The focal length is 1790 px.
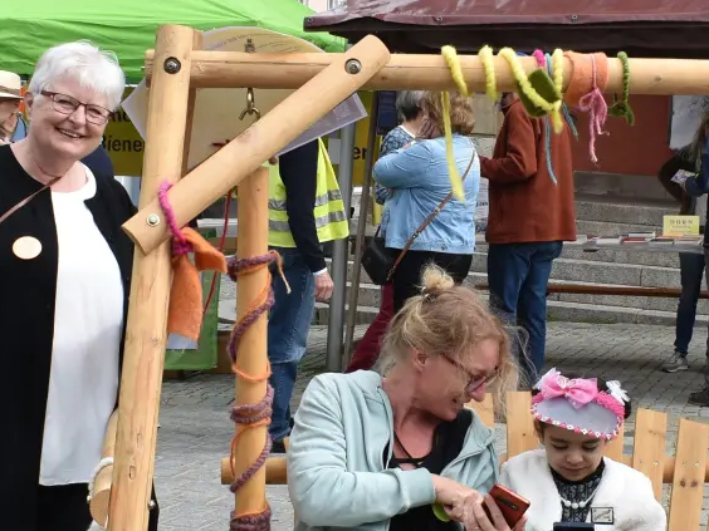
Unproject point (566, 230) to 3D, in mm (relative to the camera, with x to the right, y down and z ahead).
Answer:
(1172, -194, 9868)

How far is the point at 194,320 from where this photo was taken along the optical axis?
12.2 feet

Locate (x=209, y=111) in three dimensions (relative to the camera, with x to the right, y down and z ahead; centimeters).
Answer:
(-33, -35, 415)

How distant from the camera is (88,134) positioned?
13.8 ft

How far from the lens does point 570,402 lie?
3.98 meters

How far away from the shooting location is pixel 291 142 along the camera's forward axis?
373 cm

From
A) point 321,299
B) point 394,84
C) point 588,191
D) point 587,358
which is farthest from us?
point 588,191

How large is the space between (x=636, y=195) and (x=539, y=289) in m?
8.16

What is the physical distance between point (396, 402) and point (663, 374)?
804 cm

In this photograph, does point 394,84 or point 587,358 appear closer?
point 394,84

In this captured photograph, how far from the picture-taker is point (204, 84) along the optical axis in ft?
12.5

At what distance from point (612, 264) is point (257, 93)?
39.5 feet

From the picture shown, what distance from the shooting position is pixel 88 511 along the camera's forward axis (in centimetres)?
422

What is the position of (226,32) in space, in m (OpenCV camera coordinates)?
(-0.28, -0.51, 3.98)

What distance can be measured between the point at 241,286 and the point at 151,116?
0.41 metres

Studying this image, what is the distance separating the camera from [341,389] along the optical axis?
3996mm

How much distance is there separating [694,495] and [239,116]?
58.7 inches

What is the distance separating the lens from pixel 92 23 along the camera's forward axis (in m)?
10.1

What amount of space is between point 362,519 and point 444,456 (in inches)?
12.5

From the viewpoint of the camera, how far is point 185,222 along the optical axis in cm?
360

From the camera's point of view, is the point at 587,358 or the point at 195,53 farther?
the point at 587,358

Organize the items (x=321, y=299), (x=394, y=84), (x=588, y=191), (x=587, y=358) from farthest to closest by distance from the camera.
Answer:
(x=588, y=191)
(x=587, y=358)
(x=321, y=299)
(x=394, y=84)

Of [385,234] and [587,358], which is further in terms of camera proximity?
[587,358]
